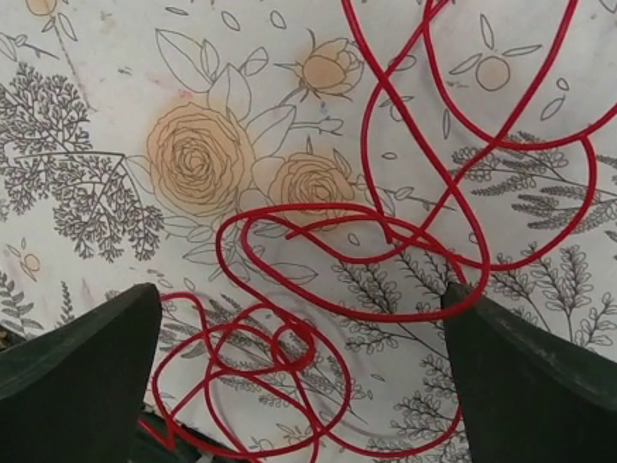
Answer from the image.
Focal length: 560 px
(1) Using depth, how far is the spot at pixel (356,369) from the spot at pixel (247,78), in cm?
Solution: About 10.5 cm
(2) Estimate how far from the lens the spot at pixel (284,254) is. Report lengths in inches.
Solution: About 7.5 in
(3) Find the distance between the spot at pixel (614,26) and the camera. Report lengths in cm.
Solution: About 14.2 cm
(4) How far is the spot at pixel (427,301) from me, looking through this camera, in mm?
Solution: About 180 mm
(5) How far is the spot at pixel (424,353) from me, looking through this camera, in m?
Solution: About 0.099 m
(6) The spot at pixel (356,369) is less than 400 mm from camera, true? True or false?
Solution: True
